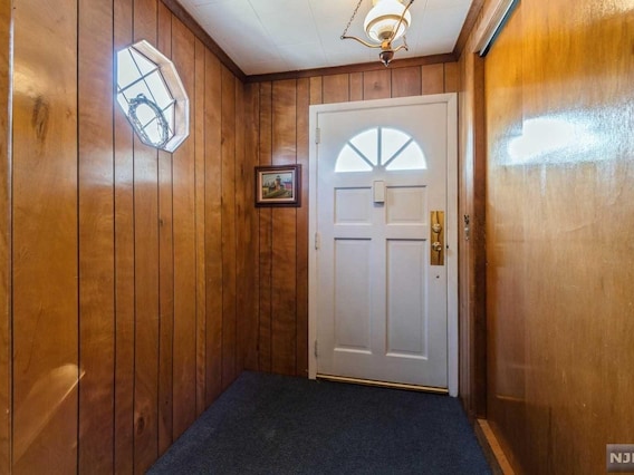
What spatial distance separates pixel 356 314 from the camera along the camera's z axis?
215 centimetres

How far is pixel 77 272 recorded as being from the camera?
103 centimetres

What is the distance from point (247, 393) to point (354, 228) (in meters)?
1.35

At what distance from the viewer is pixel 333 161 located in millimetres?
2156

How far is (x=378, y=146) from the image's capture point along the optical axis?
82.2 inches

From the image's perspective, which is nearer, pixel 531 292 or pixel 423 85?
pixel 531 292

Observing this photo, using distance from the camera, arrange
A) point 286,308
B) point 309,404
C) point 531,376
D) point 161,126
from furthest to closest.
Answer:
point 286,308, point 309,404, point 161,126, point 531,376

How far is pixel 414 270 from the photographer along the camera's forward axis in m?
2.06

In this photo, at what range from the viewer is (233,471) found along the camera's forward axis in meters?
1.38

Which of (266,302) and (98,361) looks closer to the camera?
(98,361)

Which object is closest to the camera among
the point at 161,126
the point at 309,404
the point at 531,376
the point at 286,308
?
the point at 531,376

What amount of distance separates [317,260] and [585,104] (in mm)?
1658

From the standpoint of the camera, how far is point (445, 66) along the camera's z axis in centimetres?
197

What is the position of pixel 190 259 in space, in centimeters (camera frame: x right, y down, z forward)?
(-70, 12, 165)

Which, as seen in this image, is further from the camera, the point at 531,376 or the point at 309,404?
the point at 309,404

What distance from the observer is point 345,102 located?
6.99 ft

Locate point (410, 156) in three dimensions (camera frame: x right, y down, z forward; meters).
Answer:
(0.64, -0.56, 2.05)

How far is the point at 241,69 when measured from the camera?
7.08 ft

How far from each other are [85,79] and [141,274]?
30.3 inches

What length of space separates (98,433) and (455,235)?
2066 mm

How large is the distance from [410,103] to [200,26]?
137 cm

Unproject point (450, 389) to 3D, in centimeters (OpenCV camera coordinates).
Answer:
(89, 102, 199)

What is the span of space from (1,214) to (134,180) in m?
0.59
